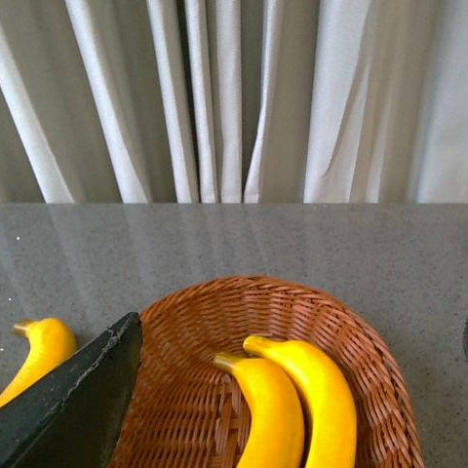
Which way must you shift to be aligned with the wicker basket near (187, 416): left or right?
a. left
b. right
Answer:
a
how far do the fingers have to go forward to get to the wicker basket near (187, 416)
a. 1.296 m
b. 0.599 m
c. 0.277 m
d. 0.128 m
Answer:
d
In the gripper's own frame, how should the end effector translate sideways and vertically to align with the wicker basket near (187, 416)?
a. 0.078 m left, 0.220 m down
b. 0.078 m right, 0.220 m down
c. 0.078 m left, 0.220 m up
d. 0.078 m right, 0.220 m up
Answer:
a
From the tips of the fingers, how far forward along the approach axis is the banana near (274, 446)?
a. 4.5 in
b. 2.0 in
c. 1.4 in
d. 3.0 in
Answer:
d
